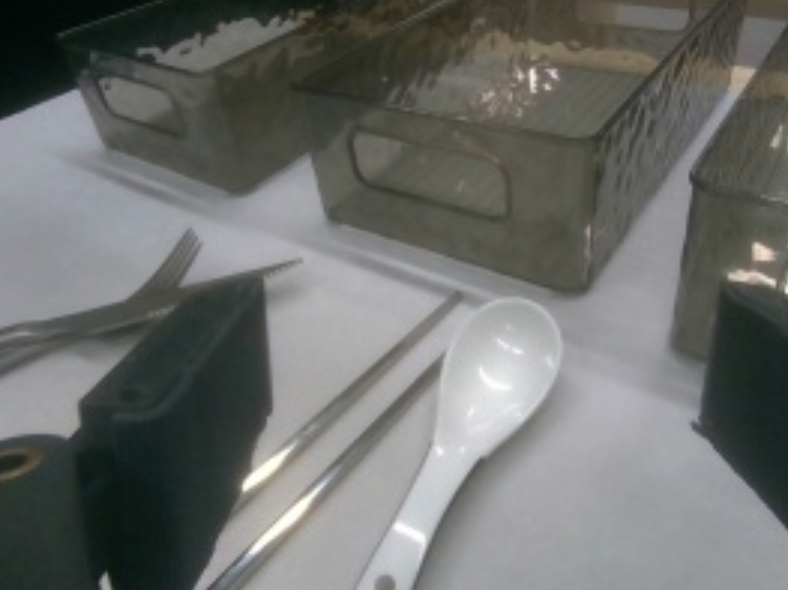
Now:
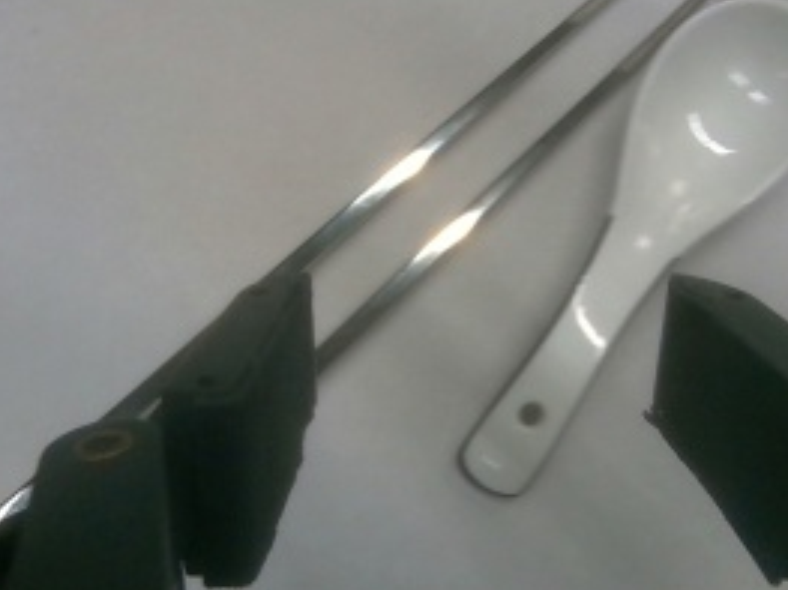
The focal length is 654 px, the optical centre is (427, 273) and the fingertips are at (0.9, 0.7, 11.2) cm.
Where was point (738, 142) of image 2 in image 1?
[512, 380]
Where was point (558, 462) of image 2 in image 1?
out of view
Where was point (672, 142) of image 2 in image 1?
[467, 388]
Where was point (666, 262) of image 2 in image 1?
[474, 461]
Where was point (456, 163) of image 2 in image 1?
[314, 449]
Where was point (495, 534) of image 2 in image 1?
out of view
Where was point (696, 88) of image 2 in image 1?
[477, 354]
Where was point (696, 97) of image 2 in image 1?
[477, 358]
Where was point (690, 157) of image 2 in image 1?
[478, 392]
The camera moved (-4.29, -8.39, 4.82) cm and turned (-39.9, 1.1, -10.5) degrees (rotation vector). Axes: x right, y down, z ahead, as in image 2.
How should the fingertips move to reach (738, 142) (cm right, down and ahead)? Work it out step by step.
In image 1: (512, 380)
Lens distortion: small
With the camera's turn undone = (512, 380) rotated by (39.9, -1.1, 10.5) degrees = (533, -94)
Parallax in y = -94 - 142 = -236 px
Pixels from centre = -94 - 273 = -367 px
Depth = (focal length × move down - pixels from centre × move ahead) / parallax = (654 × (-8.39) - (-367) × 4.82) / (-236) = (-5487.06 - (-1768.94)) / (-236) = -3718.12 / (-236) = 15.8 cm
Right of the camera = (x - centre x) × depth / focal length = (738 - 427) × 15.8 / 654 = 7.5 cm
Down from the camera = (y - centre y) × depth / focal length = (142 - 273) × 15.8 / 654 = -3.2 cm
Offset = (right, down, depth) - fingertips = (7.5, -3.2, 15.8) - (0.9, 0.7, 11.2) = (6.6, -3.9, 4.6) cm
Between the fingers? no
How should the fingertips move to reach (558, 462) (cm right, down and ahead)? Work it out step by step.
In image 1: out of view, so can't triangulate
Estimated depth ≈ 15.4 cm
Right of the camera = (x - centre x) × depth / focal length = (558 - 427) × 15.4 / 654 = 3.1 cm
Down from the camera = (y - centre y) × depth / focal length = (462 - 273) × 15.4 / 654 = 4.5 cm
Offset = (right, down, depth) - fingertips = (3.1, 4.5, 15.4) - (0.9, 0.7, 11.2) = (2.2, 3.8, 4.2) cm
Between the fingers? no
